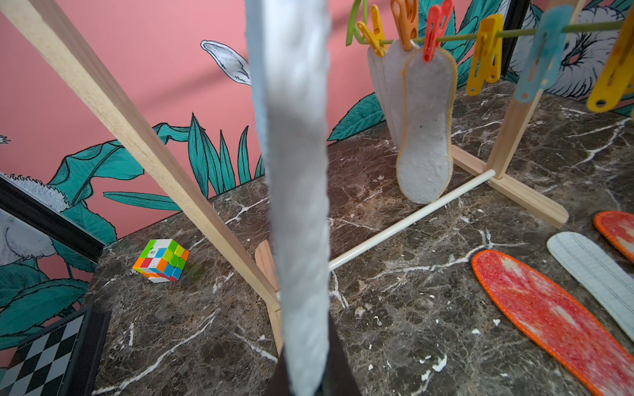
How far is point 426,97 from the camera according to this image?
0.27m

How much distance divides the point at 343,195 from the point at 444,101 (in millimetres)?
247

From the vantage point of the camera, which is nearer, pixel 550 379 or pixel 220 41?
pixel 550 379

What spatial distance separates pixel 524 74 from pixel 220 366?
0.45 metres

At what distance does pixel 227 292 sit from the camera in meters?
0.38

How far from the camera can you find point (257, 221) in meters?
0.47

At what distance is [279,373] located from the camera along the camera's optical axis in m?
0.06

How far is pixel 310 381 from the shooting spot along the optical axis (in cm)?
6.0

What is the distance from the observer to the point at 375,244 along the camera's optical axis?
0.35 m

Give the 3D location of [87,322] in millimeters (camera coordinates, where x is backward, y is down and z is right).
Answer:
(-364, 202, -368)

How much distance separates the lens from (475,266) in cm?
30.4

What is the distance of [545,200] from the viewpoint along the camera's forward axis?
0.34 metres

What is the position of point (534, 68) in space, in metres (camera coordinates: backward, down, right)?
(-0.167, -0.087, 0.168)

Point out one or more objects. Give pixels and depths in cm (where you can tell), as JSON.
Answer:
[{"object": "hanger", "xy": [514, 33]}, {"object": "yellow-edged insole", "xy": [425, 130], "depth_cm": 29.4}, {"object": "wooden rack", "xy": [113, 102], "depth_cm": 12.9}, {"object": "grey insole", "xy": [294, 171]}, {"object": "desk", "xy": [429, 308], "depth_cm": 29.2}]

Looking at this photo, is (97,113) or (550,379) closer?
(97,113)

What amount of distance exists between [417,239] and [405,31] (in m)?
0.27

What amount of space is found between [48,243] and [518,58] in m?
1.24

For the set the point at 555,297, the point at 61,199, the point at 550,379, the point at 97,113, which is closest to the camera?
the point at 97,113
